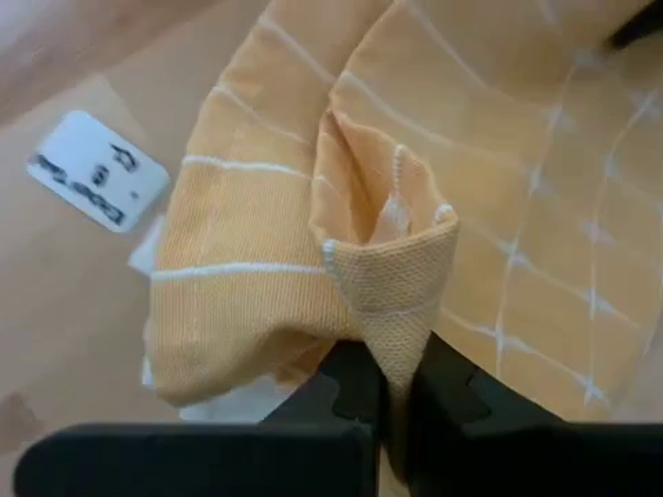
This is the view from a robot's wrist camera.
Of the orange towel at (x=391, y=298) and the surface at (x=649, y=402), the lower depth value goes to the orange towel at (x=391, y=298).
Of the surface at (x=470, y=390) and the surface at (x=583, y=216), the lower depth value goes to the surface at (x=470, y=390).
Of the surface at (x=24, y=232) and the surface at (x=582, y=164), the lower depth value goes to the surface at (x=24, y=232).
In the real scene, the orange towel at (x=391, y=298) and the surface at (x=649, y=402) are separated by 23.1 cm, point to point.
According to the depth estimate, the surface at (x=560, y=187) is 21.2 cm from the camera.
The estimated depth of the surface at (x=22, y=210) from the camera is 18.9 cm.
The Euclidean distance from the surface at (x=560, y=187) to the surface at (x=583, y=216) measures 2.1 cm.
